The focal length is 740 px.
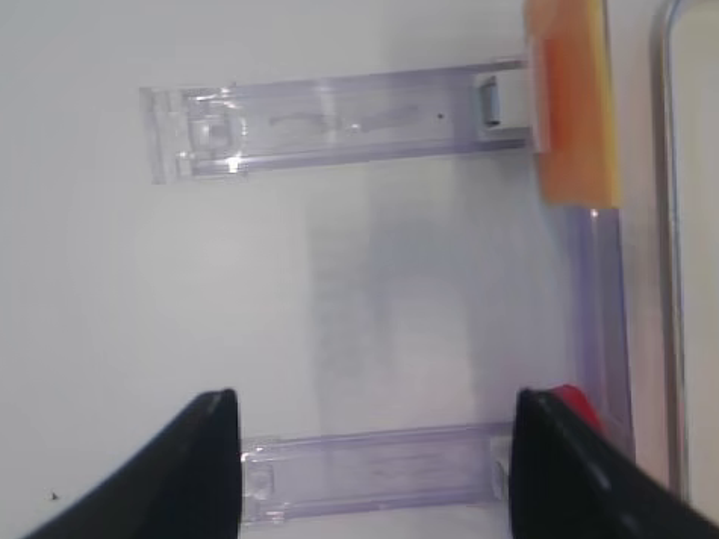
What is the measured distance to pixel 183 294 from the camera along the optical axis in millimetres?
316

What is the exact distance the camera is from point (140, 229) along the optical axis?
311 millimetres

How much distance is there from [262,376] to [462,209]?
111 mm

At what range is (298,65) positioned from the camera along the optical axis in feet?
0.989

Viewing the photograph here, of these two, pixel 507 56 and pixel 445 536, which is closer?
pixel 507 56

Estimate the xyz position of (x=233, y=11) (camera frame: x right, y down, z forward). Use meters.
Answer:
(-0.051, -0.104, 0.299)

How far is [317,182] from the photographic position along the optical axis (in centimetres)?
30.9

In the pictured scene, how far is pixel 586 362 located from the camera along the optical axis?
0.318 meters

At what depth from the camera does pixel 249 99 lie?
0.995ft

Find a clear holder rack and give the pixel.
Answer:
(370, 468)

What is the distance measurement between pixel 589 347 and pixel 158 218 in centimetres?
19.0

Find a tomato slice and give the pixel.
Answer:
(577, 403)

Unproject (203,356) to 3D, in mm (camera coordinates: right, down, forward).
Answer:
(-66, 37, 318)

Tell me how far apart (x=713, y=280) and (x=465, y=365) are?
11.0 cm

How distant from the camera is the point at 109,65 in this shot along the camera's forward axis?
0.993ft

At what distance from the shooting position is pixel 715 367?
31.8 centimetres

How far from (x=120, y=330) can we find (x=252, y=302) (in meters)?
0.057

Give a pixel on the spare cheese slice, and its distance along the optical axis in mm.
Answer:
(577,87), 232 mm
